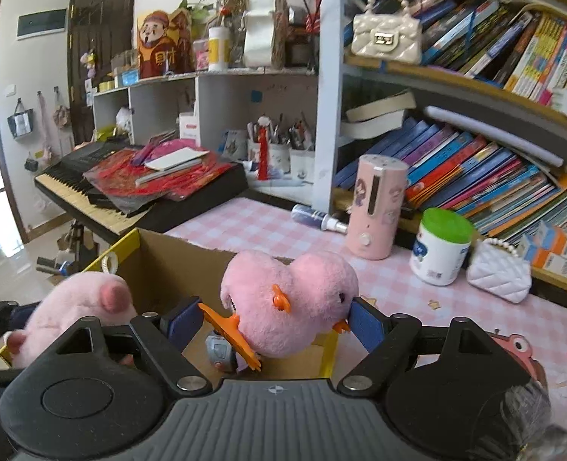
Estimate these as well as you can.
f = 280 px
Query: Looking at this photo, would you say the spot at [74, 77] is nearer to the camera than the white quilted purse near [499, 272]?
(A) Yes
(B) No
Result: B
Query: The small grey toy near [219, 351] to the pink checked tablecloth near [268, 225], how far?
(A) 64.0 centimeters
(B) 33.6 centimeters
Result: B
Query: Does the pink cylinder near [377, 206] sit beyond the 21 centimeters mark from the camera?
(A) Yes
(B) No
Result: A
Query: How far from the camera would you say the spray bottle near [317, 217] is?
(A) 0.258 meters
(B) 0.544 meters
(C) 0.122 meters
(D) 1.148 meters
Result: B
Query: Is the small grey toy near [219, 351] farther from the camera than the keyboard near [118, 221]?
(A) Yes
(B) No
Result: B
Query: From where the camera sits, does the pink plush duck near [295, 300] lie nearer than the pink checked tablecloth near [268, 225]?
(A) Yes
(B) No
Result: A
